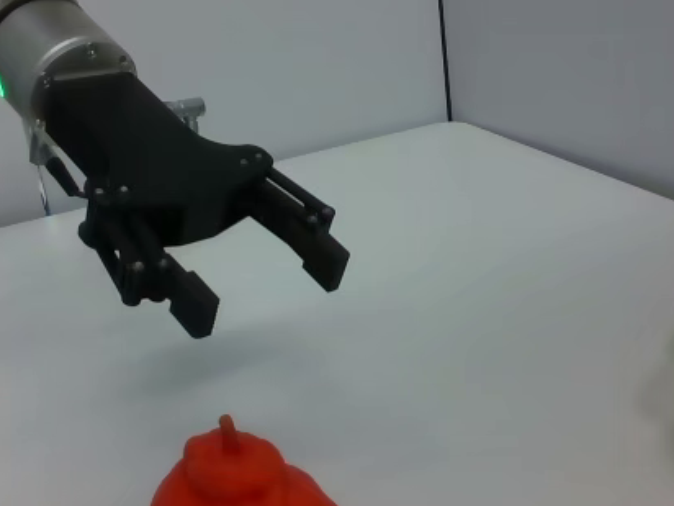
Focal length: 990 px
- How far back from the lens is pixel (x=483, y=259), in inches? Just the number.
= 26.2
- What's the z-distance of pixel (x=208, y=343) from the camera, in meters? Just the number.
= 0.601
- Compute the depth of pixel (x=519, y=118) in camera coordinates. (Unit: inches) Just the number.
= 34.9
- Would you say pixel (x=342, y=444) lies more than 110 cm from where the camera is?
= no
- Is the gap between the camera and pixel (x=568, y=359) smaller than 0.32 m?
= no
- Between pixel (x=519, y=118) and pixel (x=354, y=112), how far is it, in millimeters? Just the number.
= 158
